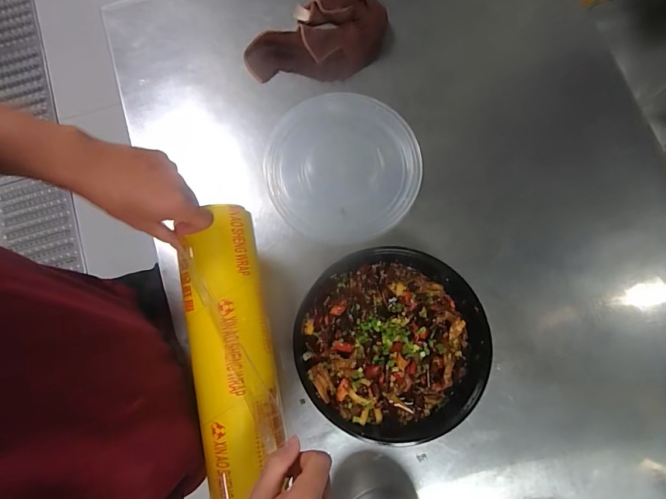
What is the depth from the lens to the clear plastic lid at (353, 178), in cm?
61.5
